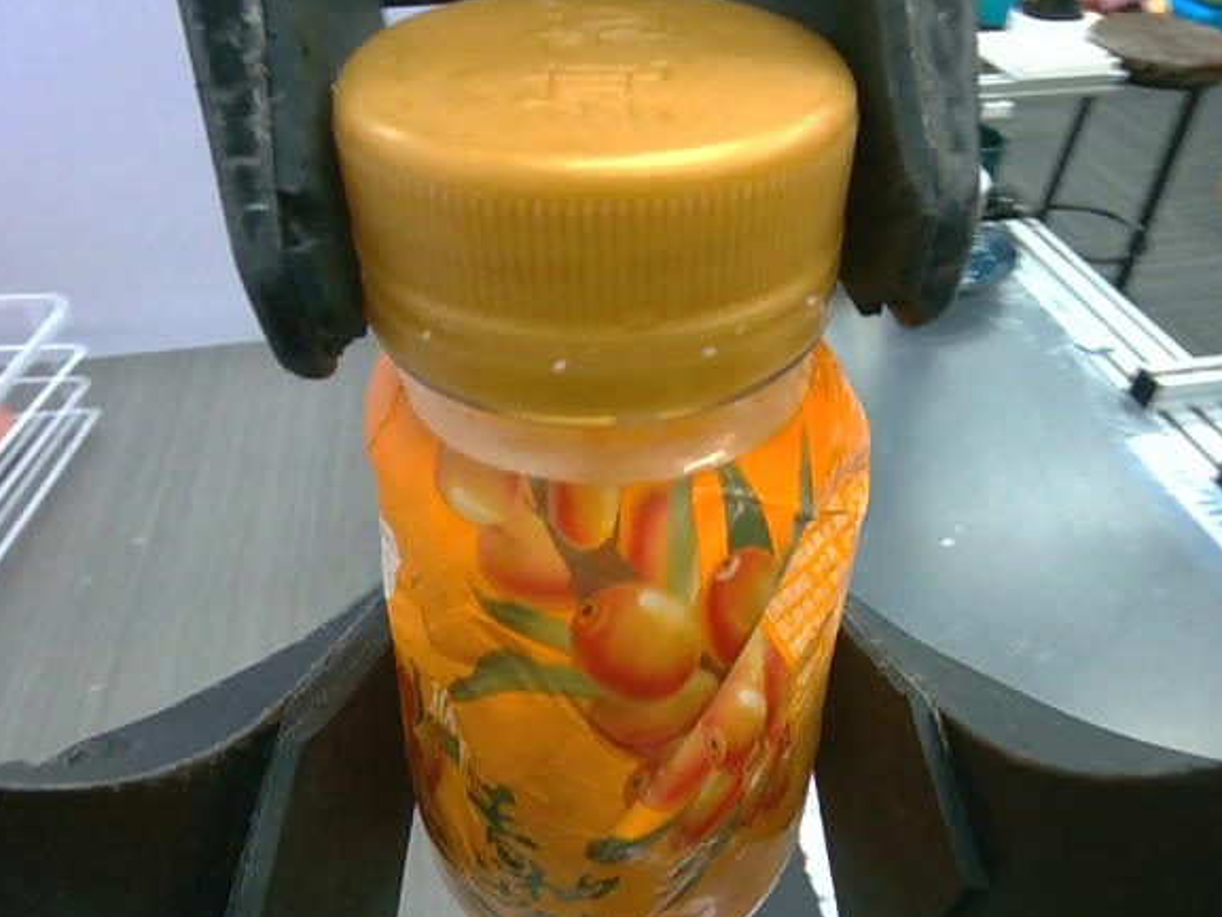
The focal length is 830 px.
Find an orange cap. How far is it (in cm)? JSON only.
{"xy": [598, 178], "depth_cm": 5.6}
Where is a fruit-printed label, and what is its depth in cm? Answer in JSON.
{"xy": [613, 644], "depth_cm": 8.0}
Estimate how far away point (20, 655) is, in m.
0.516
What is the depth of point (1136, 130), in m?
3.154
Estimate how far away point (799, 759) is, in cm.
10.7
